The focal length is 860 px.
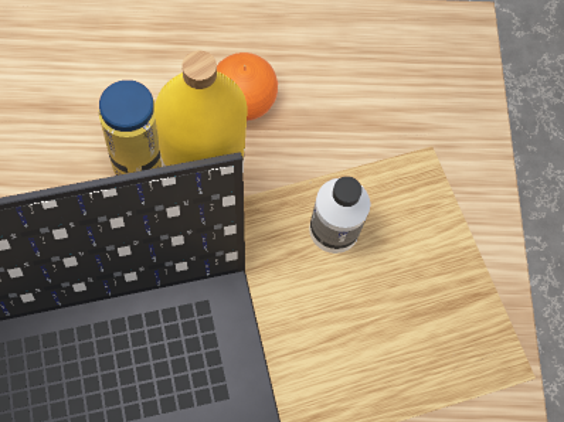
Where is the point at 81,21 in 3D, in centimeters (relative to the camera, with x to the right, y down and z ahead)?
(-26.5, -25.0, 111.0)

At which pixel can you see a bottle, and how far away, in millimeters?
[339, 214], 925 millimeters

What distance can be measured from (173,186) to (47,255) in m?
0.156

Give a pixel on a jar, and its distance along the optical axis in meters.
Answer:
(129, 126), 0.890 meters

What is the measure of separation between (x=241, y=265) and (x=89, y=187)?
0.810 feet

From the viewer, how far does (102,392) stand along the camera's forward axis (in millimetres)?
919

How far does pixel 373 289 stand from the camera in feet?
3.270

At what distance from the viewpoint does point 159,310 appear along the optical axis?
3.141ft

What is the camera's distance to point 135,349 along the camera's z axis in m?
0.939

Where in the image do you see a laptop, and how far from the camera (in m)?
(87, 356), 0.932 m

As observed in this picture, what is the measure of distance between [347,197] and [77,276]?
11.70 inches

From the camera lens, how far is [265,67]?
1.021 metres

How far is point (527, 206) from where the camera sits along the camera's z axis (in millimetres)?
1998

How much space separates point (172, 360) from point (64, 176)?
0.264 meters

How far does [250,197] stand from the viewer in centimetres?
102.9

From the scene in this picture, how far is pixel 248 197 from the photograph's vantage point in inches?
40.52

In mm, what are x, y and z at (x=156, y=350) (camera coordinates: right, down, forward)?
(-137, 152, 940)
